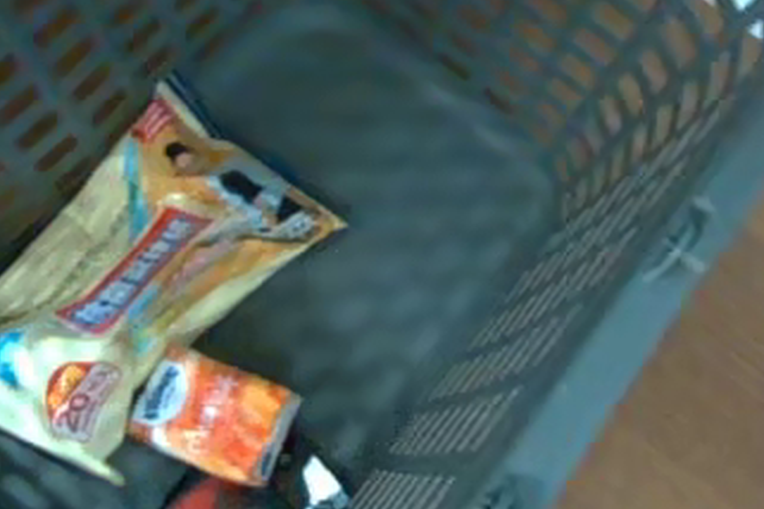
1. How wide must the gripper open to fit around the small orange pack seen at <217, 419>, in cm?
5.0 centimeters
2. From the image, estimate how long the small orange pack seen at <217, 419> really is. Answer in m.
0.072 meters
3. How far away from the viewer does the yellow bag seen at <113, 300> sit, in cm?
37.8 centimeters
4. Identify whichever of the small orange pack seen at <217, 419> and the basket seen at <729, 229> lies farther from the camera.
the small orange pack
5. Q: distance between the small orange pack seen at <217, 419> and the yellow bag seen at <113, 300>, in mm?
79 millimeters
